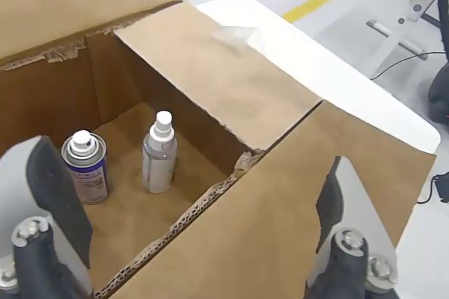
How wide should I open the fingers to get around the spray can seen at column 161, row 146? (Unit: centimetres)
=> 3.7cm.
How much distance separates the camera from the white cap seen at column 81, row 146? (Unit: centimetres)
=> 27.8cm.
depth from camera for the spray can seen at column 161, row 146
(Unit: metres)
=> 0.300m.
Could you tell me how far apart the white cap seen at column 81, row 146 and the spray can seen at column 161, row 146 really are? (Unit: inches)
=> 3.1in.
